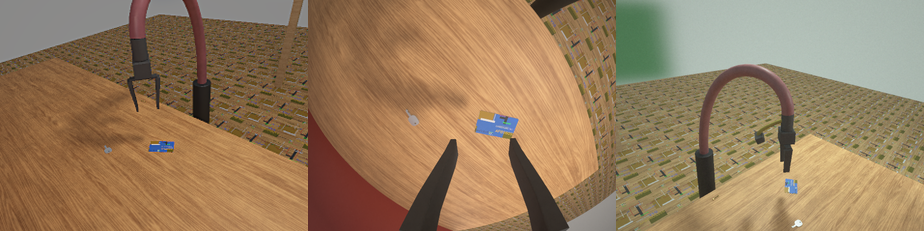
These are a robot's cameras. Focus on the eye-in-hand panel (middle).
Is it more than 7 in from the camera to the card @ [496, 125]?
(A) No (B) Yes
B
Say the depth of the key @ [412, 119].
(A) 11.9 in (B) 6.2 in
A
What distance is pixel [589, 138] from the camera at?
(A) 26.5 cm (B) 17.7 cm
A
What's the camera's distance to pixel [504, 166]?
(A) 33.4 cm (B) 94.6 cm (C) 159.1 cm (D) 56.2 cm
A
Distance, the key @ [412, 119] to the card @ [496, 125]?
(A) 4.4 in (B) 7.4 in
B
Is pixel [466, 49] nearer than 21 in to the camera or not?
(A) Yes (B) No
A
